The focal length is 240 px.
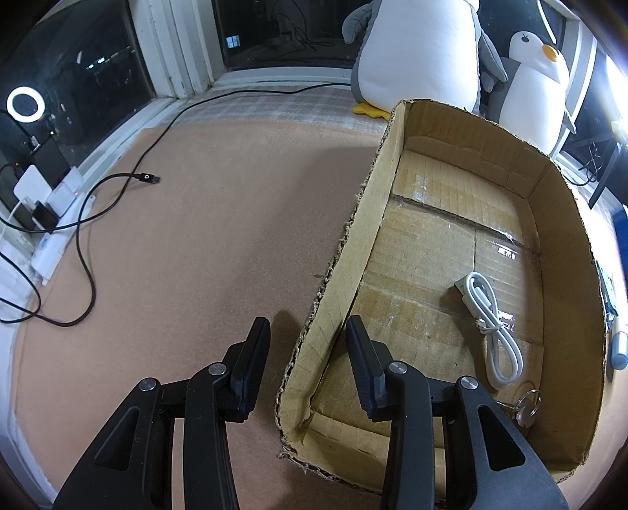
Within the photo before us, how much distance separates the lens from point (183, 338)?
0.447 feet

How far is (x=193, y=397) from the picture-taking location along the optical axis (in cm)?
6.2

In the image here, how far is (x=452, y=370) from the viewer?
111mm

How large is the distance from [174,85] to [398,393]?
563 mm

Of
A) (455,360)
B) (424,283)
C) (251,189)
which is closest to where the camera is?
(455,360)

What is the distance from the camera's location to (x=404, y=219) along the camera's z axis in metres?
0.170

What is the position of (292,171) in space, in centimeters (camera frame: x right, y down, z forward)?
(-1.5, -8.1, 20.8)

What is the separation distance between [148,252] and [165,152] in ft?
0.540

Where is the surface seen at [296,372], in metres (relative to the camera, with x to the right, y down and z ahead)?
(-0.004, 0.036, 0.071)

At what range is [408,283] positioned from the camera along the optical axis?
14.3 cm

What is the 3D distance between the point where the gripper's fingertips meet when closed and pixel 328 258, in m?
0.049

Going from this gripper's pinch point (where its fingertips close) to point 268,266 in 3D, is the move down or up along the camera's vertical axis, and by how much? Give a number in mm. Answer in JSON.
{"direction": "up", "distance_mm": 31}

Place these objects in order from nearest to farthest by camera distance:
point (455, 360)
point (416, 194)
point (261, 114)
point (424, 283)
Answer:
point (455, 360)
point (424, 283)
point (416, 194)
point (261, 114)

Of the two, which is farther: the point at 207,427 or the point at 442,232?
the point at 442,232

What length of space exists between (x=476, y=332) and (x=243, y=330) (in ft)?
0.477

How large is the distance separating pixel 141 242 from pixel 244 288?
0.382 feet

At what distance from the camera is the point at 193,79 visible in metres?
0.341

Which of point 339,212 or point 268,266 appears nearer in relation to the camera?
point 268,266

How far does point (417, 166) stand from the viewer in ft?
0.648

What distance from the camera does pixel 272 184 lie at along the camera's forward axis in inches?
7.87

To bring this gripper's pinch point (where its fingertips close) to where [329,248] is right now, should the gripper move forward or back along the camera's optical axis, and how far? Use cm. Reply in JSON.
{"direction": "forward", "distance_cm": 3.4}

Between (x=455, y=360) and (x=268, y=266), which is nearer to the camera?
(x=455, y=360)

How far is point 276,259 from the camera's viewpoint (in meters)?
0.162

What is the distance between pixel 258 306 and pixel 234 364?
0.211 feet

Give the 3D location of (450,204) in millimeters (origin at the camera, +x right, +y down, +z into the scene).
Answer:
(116, -47, 172)

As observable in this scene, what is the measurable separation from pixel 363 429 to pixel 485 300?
104 mm

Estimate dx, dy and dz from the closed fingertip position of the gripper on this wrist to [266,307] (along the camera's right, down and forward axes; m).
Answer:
(-0.026, -0.006, 0.015)
